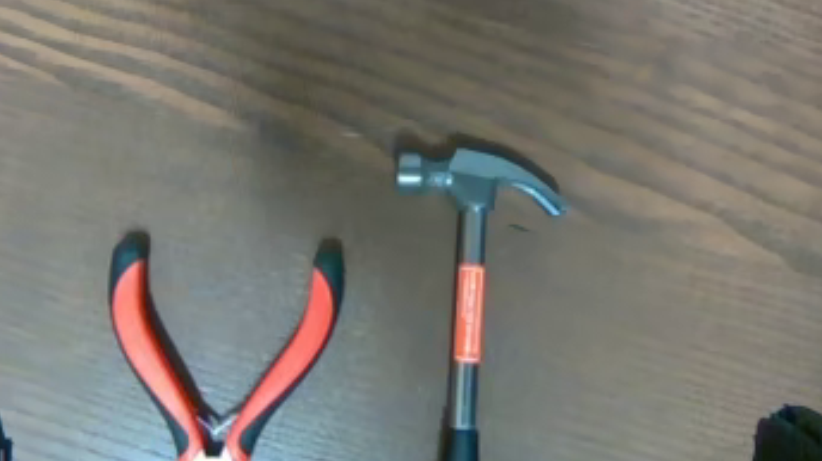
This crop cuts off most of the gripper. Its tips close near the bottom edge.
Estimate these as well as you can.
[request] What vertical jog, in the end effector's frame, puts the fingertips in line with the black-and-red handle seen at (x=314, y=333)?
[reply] 104 mm down
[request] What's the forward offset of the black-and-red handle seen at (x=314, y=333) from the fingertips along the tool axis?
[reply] 155 mm
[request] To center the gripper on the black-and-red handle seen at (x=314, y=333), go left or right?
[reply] Left
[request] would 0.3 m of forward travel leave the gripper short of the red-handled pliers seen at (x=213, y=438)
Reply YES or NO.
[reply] NO
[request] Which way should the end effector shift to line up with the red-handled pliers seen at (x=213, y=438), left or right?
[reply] Left
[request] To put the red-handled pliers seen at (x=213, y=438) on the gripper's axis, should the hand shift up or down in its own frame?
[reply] Down
